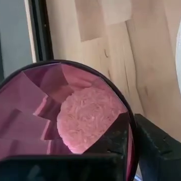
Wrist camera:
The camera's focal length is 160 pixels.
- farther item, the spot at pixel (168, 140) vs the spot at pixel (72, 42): the spot at pixel (72, 42)
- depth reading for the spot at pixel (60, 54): 28.0 cm
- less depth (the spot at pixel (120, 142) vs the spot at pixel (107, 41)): the spot at pixel (120, 142)
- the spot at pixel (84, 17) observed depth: 26.4 cm
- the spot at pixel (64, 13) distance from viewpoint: 27.8 cm
